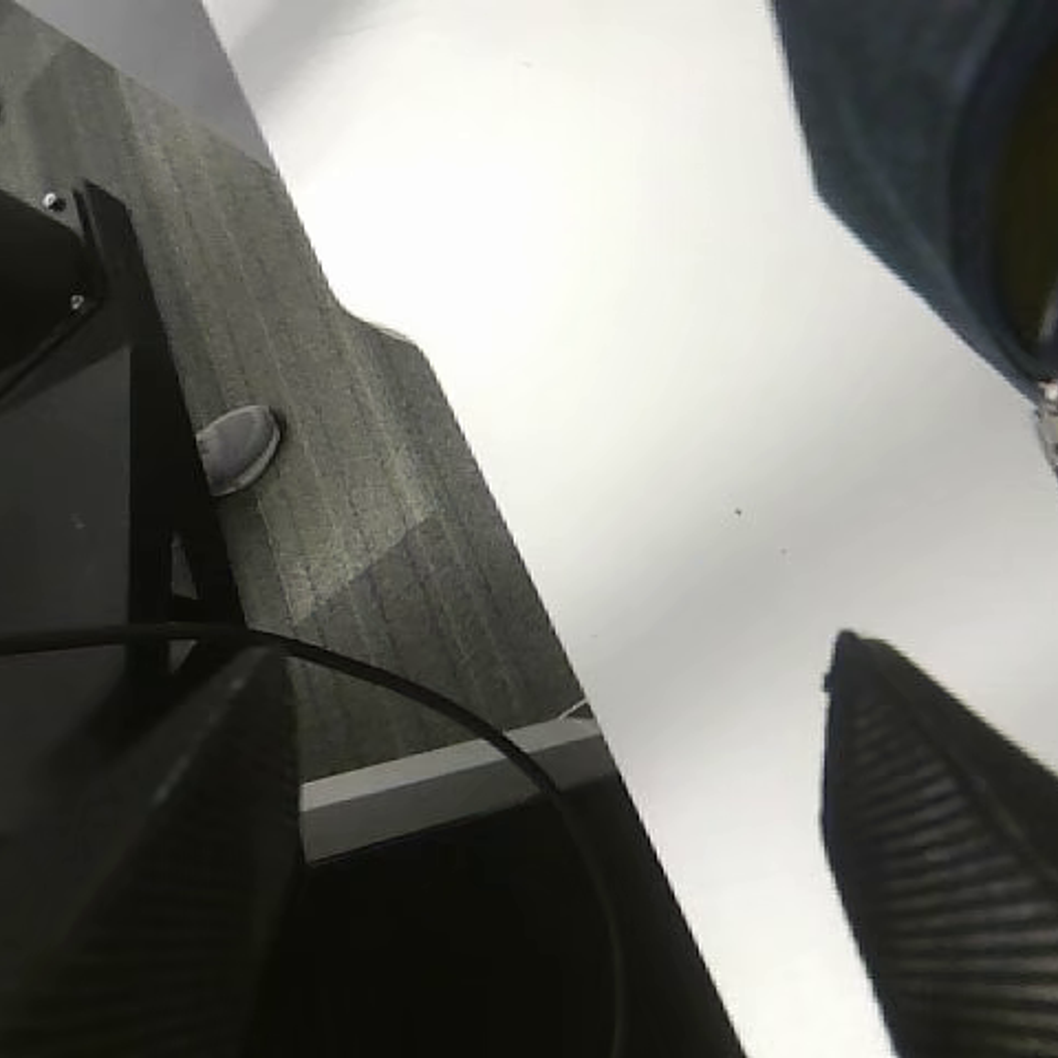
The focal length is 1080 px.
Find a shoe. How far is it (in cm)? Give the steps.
Position in the image: (241, 439)
Opposite edges: (227, 415), (254, 482)
Size in the image = √((254 - 227)² + (482 - 415)²) = 72 px
Actual size ≈ 10.1 cm
Distance = focal length · actual size / size in the image = 1080 · 10.1 / 72 = 151.5 cm
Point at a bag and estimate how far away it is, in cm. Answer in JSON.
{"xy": [1050, 164], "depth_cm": 16.7}
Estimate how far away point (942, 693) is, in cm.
10.4
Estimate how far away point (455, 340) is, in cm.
40.4
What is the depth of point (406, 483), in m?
1.29
